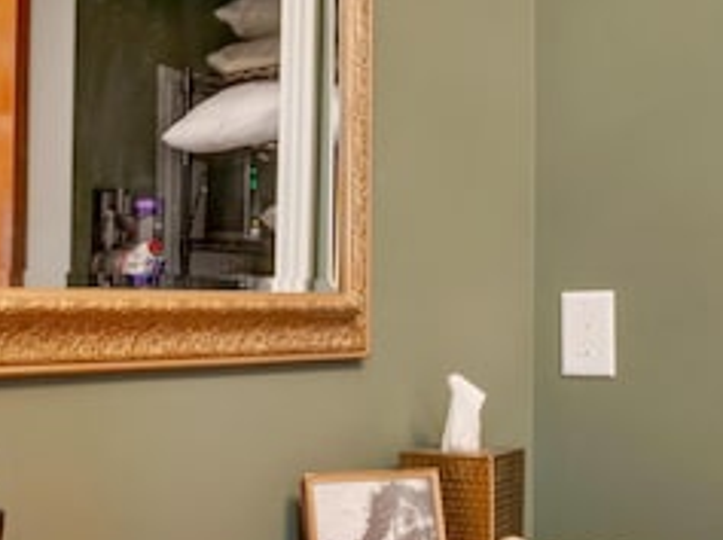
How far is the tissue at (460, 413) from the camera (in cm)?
150.0
